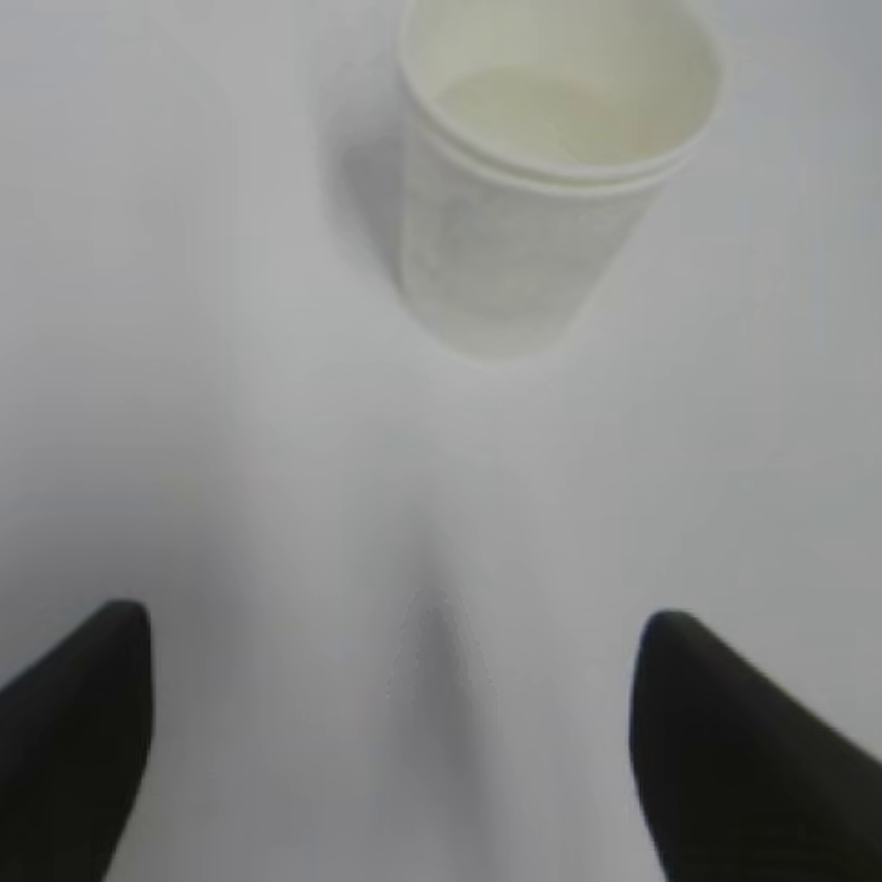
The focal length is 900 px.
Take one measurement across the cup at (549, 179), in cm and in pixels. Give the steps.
Physical span: about 5.8 cm
Edges: (405, 179), (669, 179)
Span in pixels = 669 - 405 = 264 px
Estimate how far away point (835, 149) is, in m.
0.308
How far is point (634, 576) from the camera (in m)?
0.225
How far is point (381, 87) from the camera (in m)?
0.303
